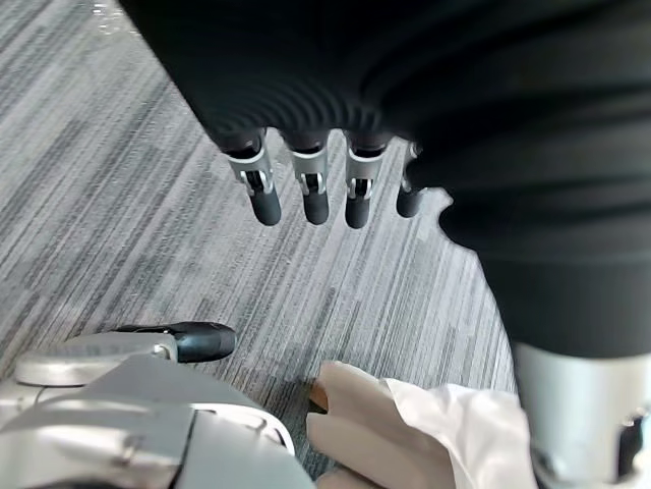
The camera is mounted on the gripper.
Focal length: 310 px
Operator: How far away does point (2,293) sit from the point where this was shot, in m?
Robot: 0.446 m
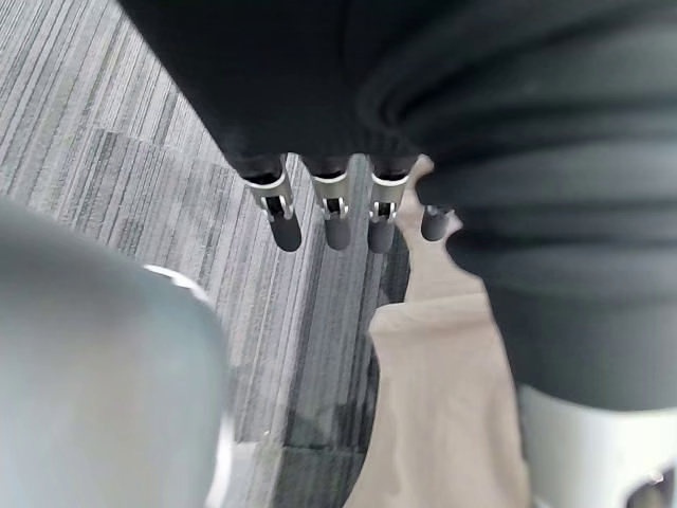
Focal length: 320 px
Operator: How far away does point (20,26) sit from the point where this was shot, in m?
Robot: 0.490 m
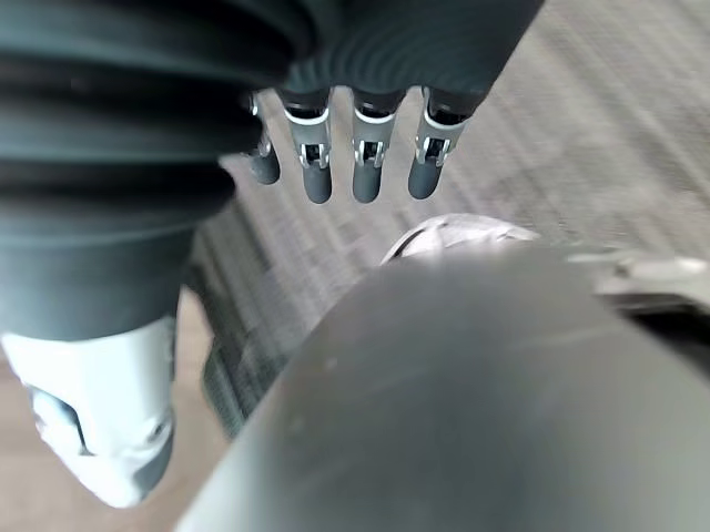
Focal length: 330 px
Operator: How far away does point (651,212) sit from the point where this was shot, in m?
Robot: 0.486 m
